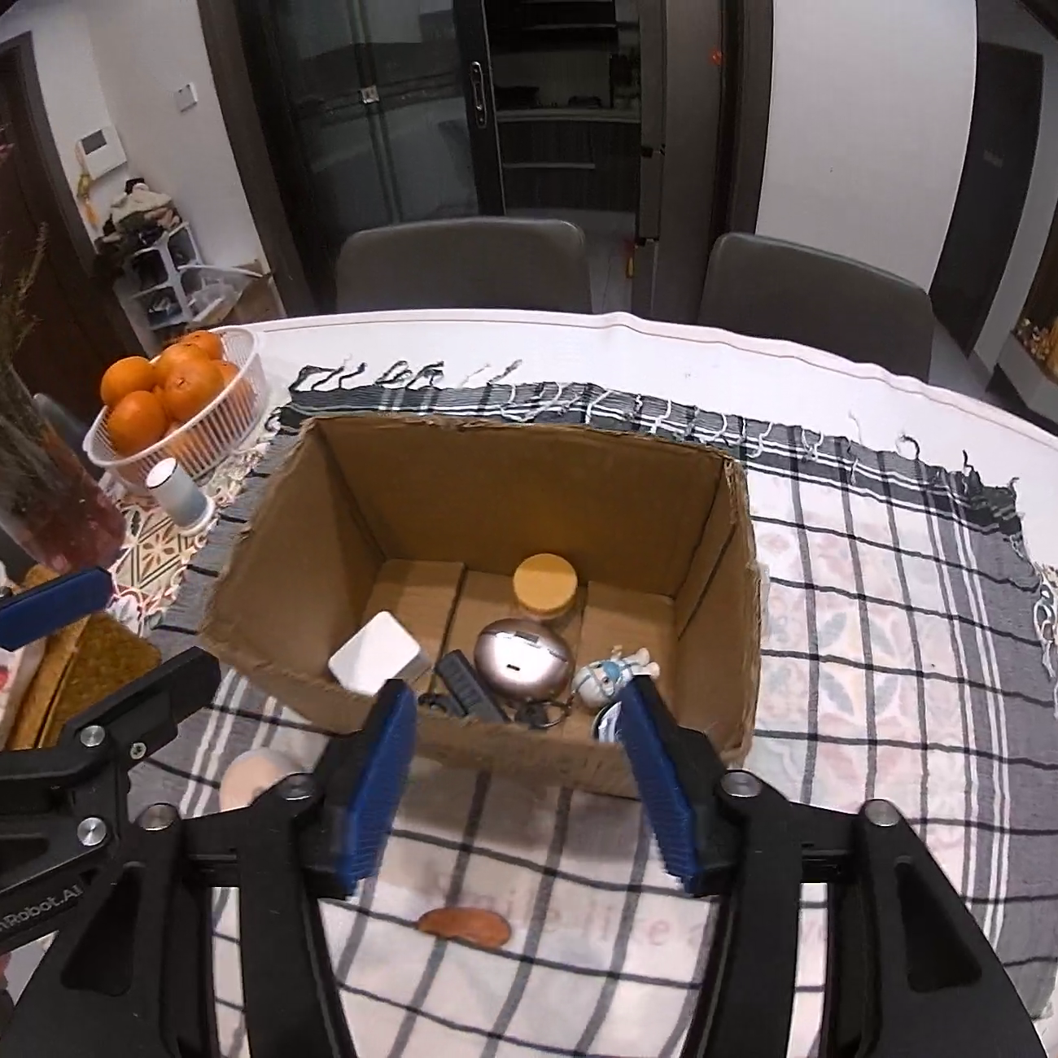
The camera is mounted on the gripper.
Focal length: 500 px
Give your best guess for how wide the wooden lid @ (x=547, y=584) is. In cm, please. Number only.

4.1

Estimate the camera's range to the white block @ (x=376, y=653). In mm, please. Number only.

305

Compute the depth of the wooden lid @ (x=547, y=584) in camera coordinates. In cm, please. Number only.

31.3

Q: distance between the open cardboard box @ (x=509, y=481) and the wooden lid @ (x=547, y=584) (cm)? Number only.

7.3

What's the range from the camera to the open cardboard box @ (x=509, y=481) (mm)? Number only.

278

